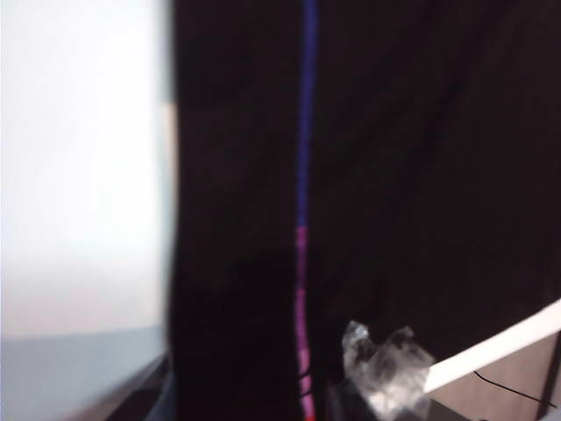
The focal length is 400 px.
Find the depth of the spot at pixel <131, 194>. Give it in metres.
approx. 0.09m
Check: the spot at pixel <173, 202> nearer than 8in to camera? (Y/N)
Y
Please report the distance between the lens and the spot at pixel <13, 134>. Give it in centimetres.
approx. 8cm
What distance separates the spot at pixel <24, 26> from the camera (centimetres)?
approx. 7cm
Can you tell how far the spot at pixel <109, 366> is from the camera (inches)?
approx. 4in
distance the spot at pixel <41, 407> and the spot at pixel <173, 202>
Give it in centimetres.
approx. 6cm
